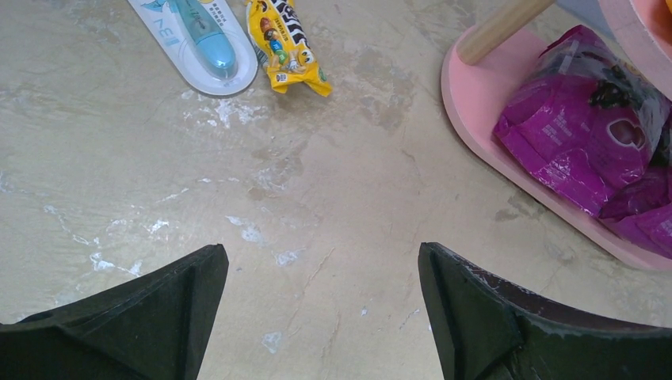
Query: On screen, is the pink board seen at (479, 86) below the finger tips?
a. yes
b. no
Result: b
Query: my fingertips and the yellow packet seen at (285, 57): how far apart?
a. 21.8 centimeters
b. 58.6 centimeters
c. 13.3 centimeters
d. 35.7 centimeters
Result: a
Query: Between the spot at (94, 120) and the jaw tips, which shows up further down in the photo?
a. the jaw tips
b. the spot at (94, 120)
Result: a
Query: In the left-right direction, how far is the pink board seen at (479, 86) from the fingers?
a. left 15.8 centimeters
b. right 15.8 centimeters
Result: b
